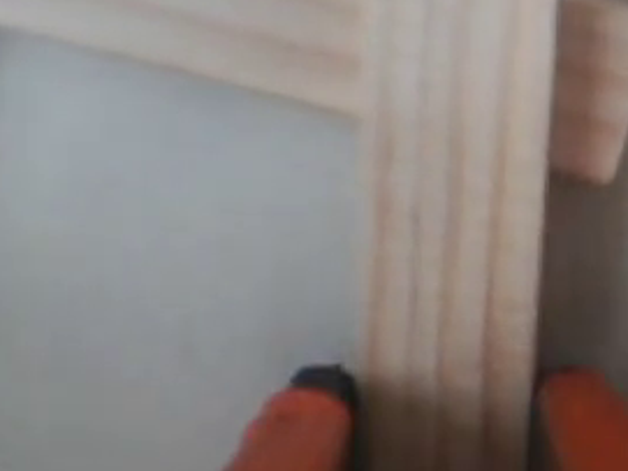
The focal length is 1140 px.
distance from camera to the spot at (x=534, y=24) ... 0.098 m
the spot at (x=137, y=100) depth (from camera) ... 0.128 m
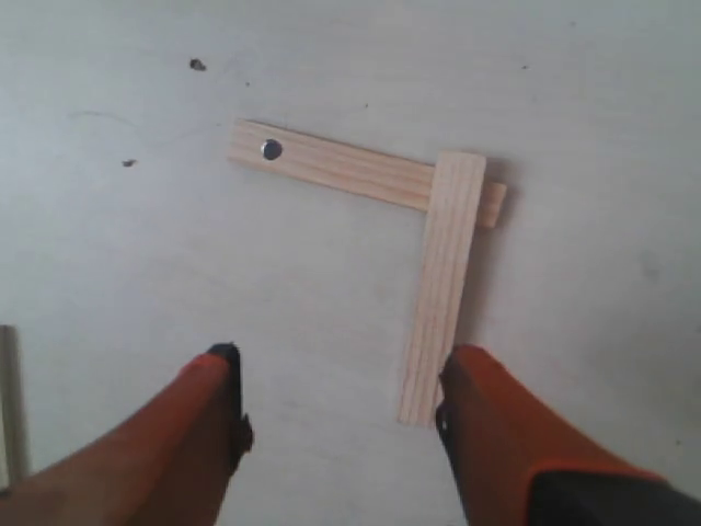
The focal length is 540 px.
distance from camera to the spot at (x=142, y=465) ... 0.071 m
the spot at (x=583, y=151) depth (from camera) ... 0.205 m
